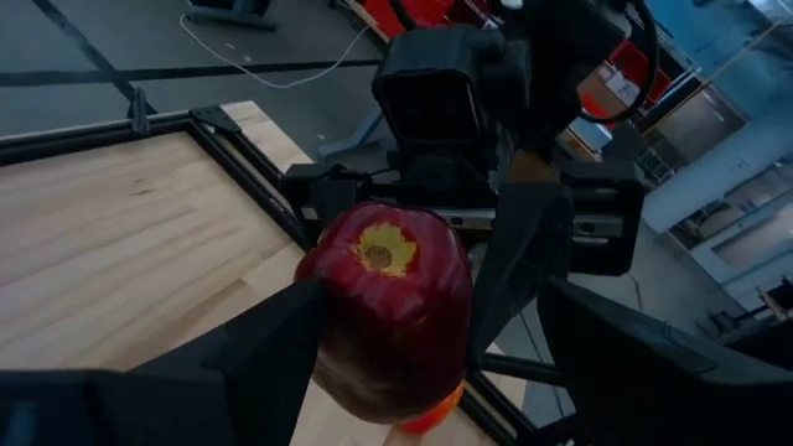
**Question:** please estimate depth for the red apple at (389, 264)
Use cm. Format: JSON
**Answer:** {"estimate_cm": 11.3}

**Question:** How long do you think the red apple at (389, 264) is? Use cm. Format: JSON
**Answer:** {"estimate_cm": 6.7}

**Question:** Before I do anything, I need to know how wide the red apple at (389, 264) is. Use cm. Format: JSON
**Answer:** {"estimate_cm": 4.3}

